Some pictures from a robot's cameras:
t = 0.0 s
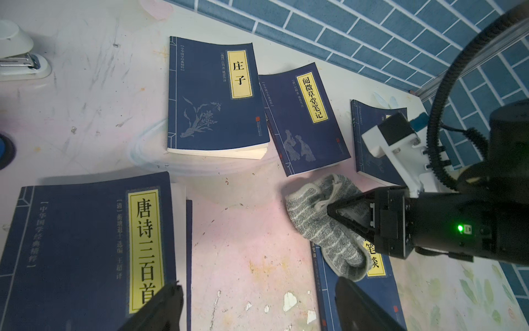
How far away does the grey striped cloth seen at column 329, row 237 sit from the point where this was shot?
About 246 millimetres
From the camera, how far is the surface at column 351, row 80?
About 472 millimetres
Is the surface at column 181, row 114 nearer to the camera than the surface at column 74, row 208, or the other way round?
The surface at column 74, row 208
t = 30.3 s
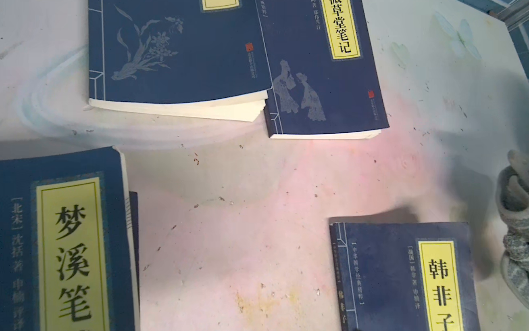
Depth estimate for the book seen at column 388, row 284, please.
About 238 millimetres
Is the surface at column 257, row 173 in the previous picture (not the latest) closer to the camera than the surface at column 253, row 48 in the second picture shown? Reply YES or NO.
NO
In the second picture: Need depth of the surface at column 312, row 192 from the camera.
About 252 millimetres
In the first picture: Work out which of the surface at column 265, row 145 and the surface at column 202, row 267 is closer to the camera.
The surface at column 202, row 267
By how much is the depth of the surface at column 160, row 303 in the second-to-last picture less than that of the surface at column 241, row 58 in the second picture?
139 millimetres
